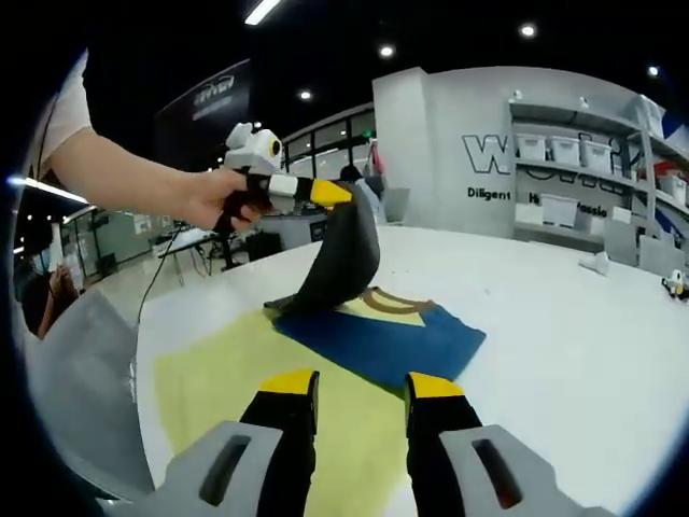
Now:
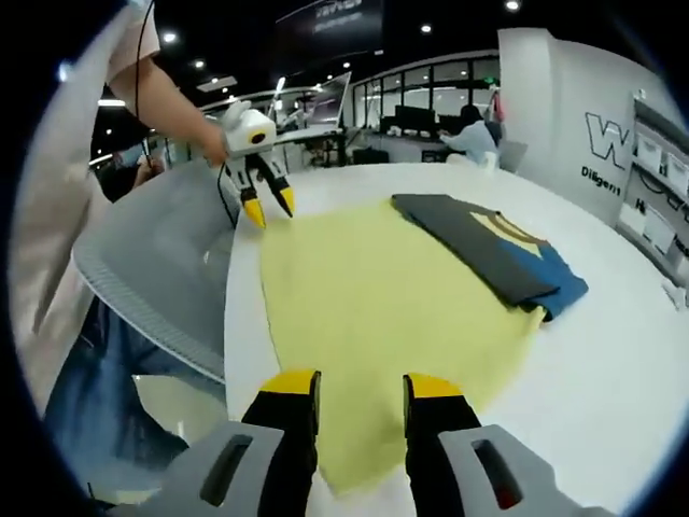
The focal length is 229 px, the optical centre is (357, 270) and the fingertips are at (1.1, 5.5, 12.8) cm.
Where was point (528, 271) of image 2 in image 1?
[420, 341]
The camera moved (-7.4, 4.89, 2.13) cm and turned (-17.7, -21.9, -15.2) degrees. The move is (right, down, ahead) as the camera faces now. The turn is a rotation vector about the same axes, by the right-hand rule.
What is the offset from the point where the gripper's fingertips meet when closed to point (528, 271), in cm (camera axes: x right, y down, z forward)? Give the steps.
Match in image 1: (420, 341)
Lens distortion: too large to triangulate
Depth ~ 23.9 cm
Right of the camera ~ 22.4 cm
Down from the camera ~ 0.2 cm
From the fingertips = (right, down, depth) - fingertips = (22.4, 0.2, 23.9) - (1.1, 5.5, 12.8) = (21.3, -5.3, 11.1) cm
Is that point where the fingertips would close? no
